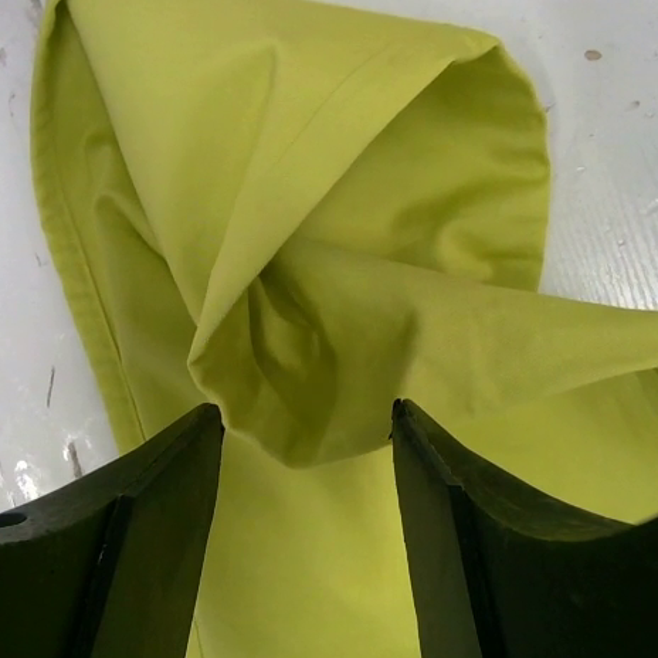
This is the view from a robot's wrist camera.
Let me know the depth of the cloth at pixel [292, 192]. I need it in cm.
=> 14.8
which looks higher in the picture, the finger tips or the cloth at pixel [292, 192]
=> the cloth at pixel [292, 192]
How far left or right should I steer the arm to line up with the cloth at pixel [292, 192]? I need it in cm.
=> 0.3 left
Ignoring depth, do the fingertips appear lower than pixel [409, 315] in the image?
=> yes
